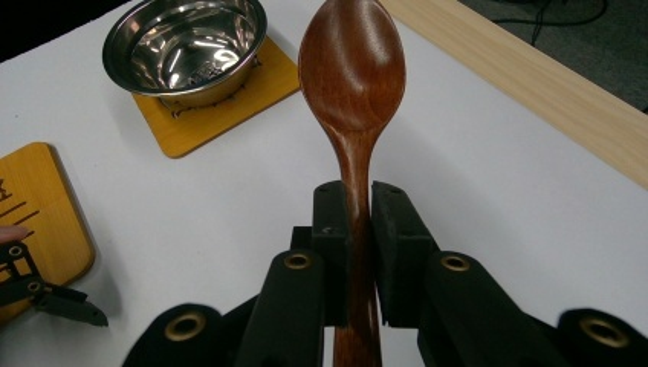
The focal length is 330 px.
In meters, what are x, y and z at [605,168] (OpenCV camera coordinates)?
(0.207, -0.011, 0.242)

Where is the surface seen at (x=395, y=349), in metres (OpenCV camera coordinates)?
(0.043, 0.099, 0.198)

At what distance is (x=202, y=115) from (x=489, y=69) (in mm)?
275

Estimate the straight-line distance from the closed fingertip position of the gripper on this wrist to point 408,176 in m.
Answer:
0.150

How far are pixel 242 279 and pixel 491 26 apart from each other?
351mm

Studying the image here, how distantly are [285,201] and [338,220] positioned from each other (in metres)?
0.173

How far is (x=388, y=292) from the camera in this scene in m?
0.075

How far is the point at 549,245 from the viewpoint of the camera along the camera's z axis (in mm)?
220

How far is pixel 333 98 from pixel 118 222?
22.1cm

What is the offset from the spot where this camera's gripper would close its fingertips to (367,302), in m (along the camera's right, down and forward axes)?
(0.002, 0.024, -0.028)

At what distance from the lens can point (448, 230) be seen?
0.754ft

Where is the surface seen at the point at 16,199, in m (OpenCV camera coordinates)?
(-0.243, 0.013, 0.260)

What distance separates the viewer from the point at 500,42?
1.111ft

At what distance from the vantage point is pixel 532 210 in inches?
9.12

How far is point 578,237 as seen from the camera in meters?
0.221

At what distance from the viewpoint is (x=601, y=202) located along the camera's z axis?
231 mm

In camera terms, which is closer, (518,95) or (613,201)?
(613,201)

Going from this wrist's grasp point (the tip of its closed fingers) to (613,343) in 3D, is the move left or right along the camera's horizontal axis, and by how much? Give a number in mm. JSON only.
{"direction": "right", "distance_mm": 36}

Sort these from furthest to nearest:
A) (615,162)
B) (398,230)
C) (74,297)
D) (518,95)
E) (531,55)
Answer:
(531,55)
(518,95)
(615,162)
(74,297)
(398,230)

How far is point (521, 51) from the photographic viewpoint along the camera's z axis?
0.331m

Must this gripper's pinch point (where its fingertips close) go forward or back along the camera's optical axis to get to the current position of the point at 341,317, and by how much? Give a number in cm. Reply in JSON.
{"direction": "back", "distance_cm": 3.6}

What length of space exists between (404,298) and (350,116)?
0.192 feet

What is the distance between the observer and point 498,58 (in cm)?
32.8

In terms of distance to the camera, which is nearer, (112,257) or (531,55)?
(112,257)

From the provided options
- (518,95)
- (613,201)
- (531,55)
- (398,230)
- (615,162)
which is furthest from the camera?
(531,55)

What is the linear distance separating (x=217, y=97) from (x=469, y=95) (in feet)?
0.702

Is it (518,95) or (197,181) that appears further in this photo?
(518,95)
